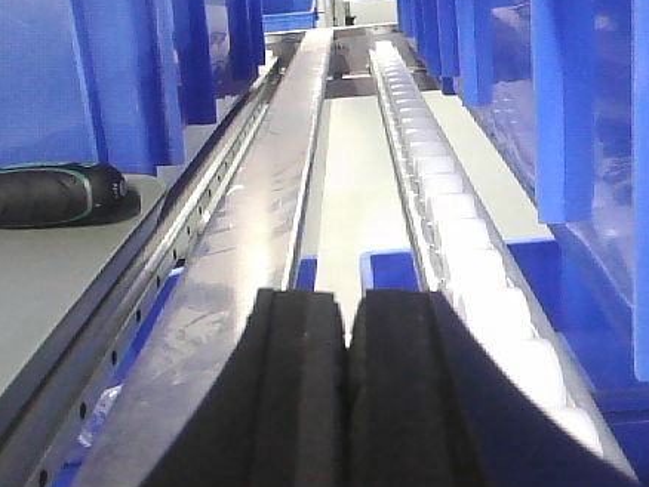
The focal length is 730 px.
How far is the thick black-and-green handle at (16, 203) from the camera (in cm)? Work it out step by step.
Physical size ~ 3.1 cm
Edges: (15, 167), (18, 229)
Size in pixels = sqrt((18 - 15)**2 + (229 - 167)**2) = 62 px
Distance from the camera = focal length * physical size / size in pixels = 730 * 3.1 / 62 = 36.5 cm
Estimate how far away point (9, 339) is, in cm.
24.8
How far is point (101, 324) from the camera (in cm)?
28.2
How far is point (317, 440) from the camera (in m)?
0.073
